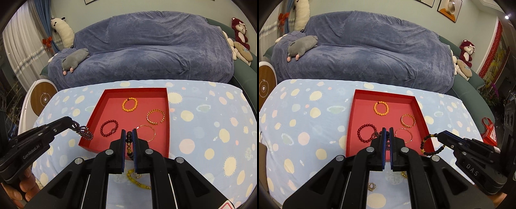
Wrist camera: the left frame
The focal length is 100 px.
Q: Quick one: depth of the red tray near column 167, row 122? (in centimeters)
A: The depth is 25.9 cm.
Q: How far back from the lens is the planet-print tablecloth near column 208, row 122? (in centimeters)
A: It's roughly 25.0 cm from the lens.
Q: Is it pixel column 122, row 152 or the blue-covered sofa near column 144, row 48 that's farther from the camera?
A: The blue-covered sofa near column 144, row 48 is more distant.
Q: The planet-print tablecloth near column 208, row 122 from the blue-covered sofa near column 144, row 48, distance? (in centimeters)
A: Best guess: 93.7 cm.
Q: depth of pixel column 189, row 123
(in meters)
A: Looks like 0.270 m.
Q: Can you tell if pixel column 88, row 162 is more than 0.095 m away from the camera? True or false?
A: False
